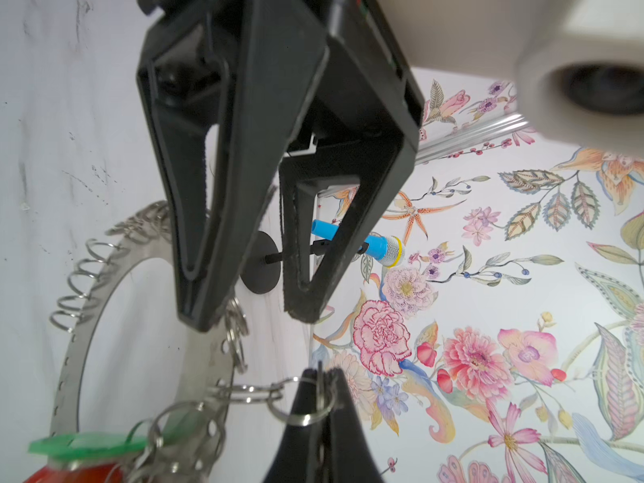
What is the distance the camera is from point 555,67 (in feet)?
0.189

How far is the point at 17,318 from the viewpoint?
0.232 m

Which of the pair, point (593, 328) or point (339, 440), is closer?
point (339, 440)

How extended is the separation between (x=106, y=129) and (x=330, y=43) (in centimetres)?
37.8

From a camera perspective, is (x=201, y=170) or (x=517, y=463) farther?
(x=517, y=463)

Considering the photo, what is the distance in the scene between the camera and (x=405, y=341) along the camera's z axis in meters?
0.605

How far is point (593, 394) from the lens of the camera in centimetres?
44.1

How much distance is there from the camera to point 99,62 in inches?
12.98

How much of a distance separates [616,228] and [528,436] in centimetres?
39.1

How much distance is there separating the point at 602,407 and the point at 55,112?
819 millimetres

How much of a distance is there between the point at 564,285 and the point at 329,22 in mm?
651

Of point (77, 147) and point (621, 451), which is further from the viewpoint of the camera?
point (621, 451)

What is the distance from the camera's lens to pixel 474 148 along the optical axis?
72.4 centimetres

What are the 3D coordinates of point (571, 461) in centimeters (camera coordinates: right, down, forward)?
(37.4, 30.8, 42.4)

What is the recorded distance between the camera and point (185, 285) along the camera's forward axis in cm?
7.9

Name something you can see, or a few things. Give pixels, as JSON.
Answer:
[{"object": "keyring", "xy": [304, 420]}]

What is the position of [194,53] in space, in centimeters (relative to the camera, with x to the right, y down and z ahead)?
(-3.6, -5.0, 7.4)

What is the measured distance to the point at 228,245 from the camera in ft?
0.226
